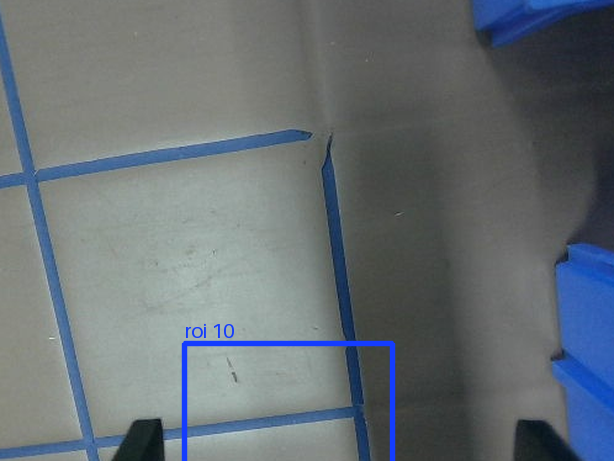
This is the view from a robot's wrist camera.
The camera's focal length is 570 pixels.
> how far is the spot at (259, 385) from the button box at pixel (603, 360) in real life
It comes to 26.2 cm.
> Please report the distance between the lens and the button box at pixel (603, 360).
Roughly 40.3 cm.
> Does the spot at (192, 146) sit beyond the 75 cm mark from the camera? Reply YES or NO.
NO
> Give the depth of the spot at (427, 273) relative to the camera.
It's about 46.7 cm away.
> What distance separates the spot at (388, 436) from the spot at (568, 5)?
Approximately 35.2 cm.
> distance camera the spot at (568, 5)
Maybe 30.7 cm.
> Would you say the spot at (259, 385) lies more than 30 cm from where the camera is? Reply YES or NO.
YES
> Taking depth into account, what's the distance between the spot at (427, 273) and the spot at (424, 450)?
Just about 15.6 cm.
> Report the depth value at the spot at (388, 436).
I'd estimate 48.8 cm.
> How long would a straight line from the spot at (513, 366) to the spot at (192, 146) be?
31.9 cm or so.
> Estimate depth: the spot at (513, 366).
It's about 47.9 cm away.
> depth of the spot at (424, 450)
I'd say 49.0 cm.
